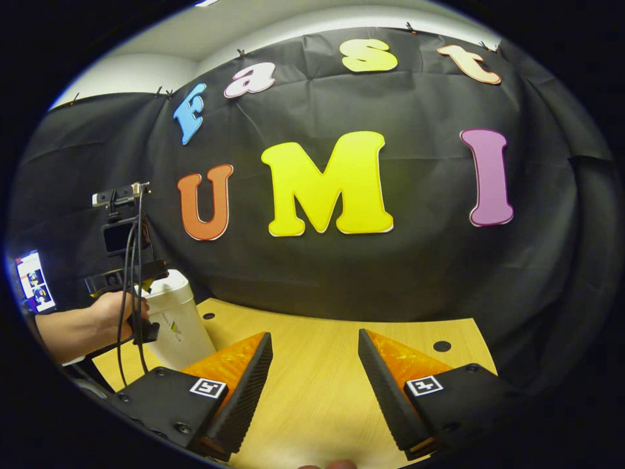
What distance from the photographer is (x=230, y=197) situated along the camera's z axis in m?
0.664

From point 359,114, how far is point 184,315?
2.454 feet

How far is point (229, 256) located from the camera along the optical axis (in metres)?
0.704

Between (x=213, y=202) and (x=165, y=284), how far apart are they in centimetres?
40.0

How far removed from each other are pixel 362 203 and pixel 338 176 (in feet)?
0.340

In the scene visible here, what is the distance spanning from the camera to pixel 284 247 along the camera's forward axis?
2.028 ft

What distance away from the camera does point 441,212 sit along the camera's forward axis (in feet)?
1.461

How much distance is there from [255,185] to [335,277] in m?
0.405

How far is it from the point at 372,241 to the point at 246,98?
73.3 cm

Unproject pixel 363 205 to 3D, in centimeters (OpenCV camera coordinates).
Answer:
(13.0, -8.4, 51.4)

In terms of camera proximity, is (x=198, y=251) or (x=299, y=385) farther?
(x=198, y=251)

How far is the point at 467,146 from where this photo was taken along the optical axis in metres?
0.386

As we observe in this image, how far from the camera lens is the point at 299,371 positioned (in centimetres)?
42.6

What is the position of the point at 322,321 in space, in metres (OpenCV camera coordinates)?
(0.034, 0.339, 0.660)

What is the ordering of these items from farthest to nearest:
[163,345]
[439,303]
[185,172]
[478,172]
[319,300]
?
[185,172]
[319,300]
[439,303]
[478,172]
[163,345]

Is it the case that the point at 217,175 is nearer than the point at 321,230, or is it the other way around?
the point at 321,230

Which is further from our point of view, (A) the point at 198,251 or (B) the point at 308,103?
(A) the point at 198,251

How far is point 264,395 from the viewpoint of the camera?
13.22 inches

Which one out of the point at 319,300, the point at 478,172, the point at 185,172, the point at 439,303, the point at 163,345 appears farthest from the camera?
the point at 185,172

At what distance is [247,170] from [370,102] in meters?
0.451

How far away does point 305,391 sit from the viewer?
0.352m

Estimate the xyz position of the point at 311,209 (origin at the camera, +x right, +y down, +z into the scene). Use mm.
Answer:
(-3, -78, 565)

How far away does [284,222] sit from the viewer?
1.971 feet
